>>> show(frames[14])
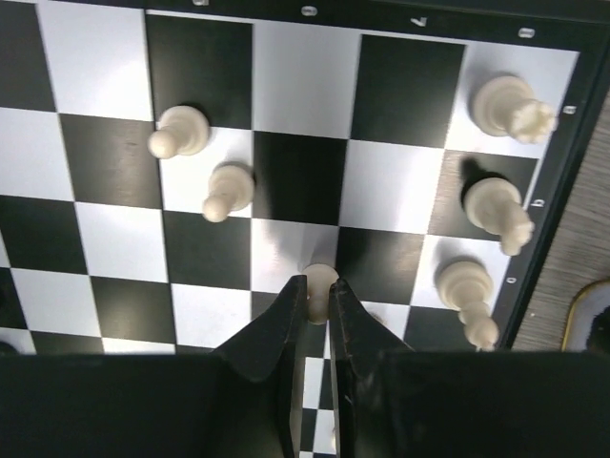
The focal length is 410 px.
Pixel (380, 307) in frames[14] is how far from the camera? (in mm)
about 162 millimetres
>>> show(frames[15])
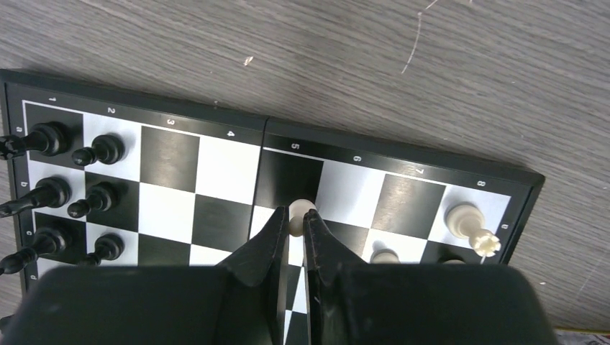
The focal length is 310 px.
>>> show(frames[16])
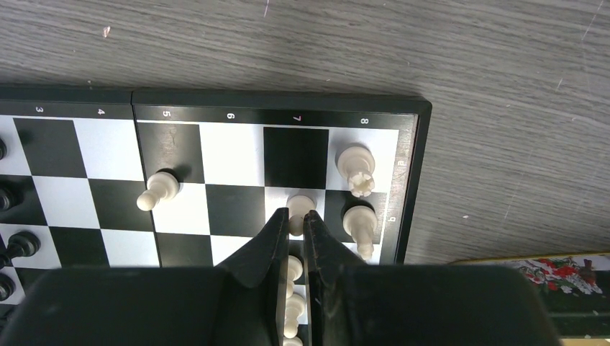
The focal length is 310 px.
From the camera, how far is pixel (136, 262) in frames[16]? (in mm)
about 185 millimetres
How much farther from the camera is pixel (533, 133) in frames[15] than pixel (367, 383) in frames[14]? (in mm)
119 millimetres
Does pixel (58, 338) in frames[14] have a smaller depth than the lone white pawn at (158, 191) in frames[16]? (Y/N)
N
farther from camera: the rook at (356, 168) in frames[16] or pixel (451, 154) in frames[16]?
pixel (451, 154) in frames[16]
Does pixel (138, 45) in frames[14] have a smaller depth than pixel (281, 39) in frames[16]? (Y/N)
Y
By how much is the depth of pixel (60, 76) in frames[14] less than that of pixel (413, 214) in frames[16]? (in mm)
47 millimetres
